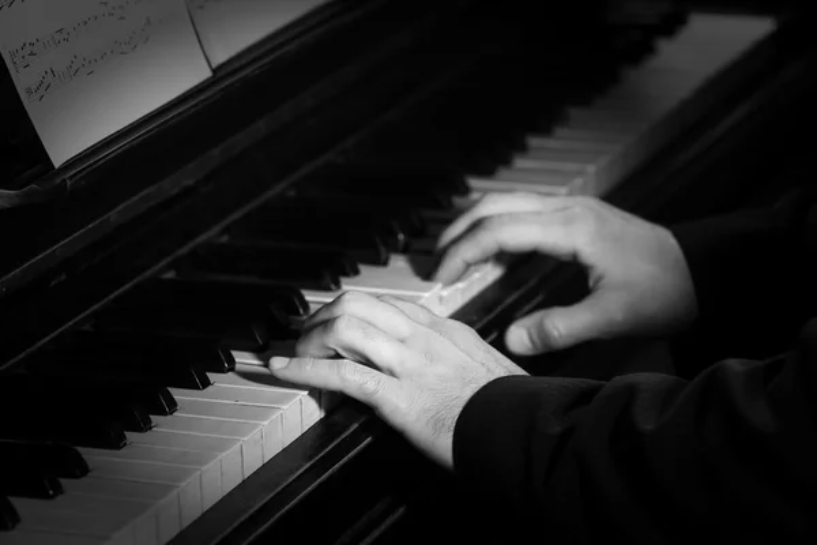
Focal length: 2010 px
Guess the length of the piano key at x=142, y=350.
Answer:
3.3 inches.
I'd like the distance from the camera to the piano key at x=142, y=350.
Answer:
38.2 inches.
